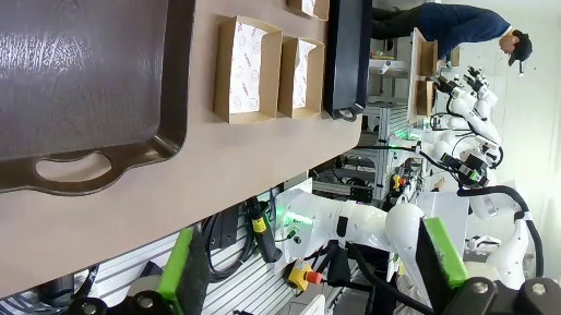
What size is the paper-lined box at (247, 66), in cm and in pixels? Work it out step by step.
Real size ≈ 15.8 cm
Endpoints: (243, 123), (252, 19)
Size in the image = √((252 - 243)² + (123 - 19)²) = 104 px
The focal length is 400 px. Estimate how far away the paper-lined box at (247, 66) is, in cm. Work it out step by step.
Distance from the camera = focal length · real size / size in the image = 400 · 15.8 / 104 = 60.8 cm
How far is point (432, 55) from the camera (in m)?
2.573
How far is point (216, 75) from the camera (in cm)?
52.4
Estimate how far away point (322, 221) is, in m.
1.043
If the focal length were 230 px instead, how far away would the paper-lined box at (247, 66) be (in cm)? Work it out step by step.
Distance from the camera = focal length · real size / size in the image = 230 · 15.8 / 104 = 34.9 cm
